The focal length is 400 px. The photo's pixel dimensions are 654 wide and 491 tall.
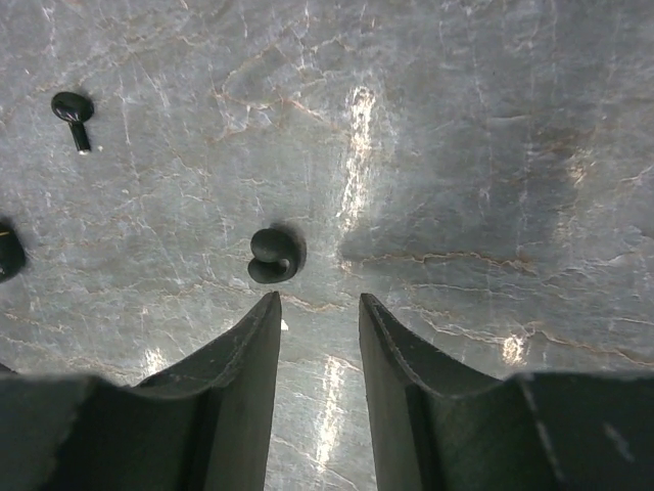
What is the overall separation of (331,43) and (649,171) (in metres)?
0.110

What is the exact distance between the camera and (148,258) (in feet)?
0.738

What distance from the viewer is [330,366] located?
0.192 m

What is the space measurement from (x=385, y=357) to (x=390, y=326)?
0.021 meters

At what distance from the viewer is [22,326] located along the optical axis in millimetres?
318

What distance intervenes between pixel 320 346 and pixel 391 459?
112 mm

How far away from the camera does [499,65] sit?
12.4 centimetres

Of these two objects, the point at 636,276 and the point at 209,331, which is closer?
the point at 636,276

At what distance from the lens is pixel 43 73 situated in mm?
215

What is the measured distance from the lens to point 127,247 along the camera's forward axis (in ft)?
0.754

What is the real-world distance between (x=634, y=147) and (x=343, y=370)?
0.141 metres

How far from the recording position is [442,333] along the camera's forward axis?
16.1cm

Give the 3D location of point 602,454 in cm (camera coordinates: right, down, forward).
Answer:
(2.1, 1.6, 3.0)

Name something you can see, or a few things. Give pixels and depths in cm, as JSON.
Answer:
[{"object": "stem", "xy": [72, 107], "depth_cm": 20.0}]

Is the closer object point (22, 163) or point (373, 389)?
point (373, 389)

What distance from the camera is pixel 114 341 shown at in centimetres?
26.6

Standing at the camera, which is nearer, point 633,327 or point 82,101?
point 633,327

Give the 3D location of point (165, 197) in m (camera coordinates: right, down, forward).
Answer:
(-0.082, -0.025, 0.205)
